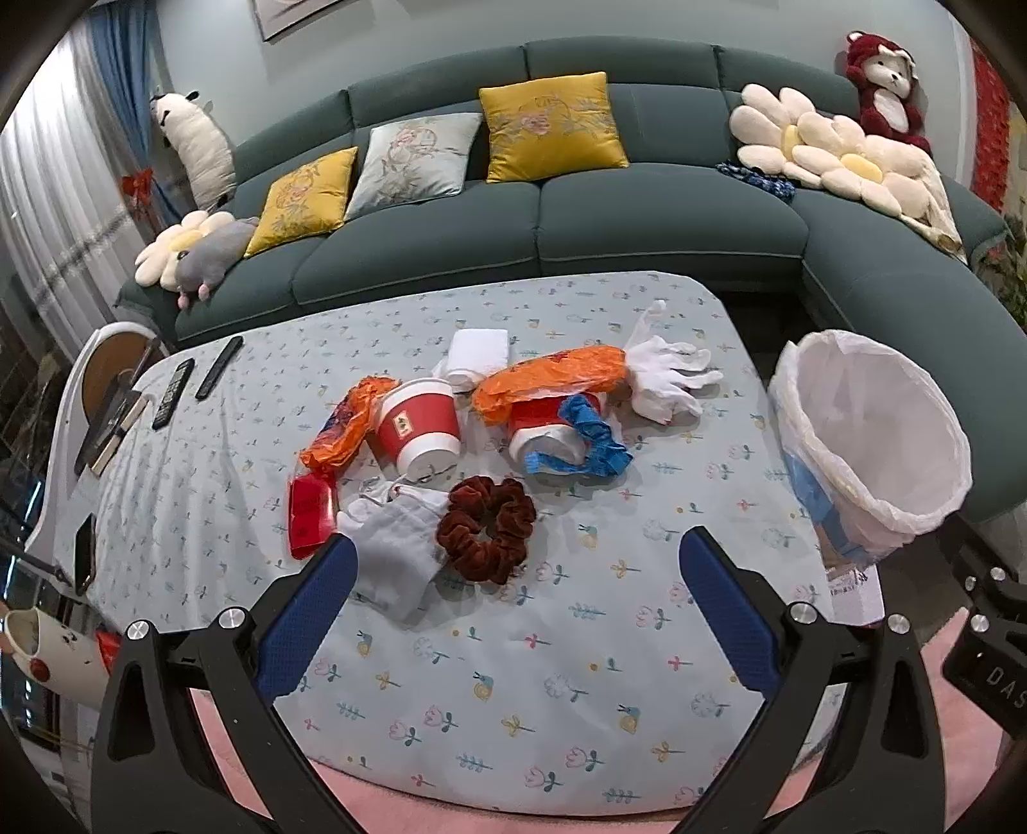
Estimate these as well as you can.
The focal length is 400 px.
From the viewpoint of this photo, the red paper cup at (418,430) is 33 cm away.
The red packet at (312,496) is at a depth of 34 cm.
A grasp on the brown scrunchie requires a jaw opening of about 6 cm.
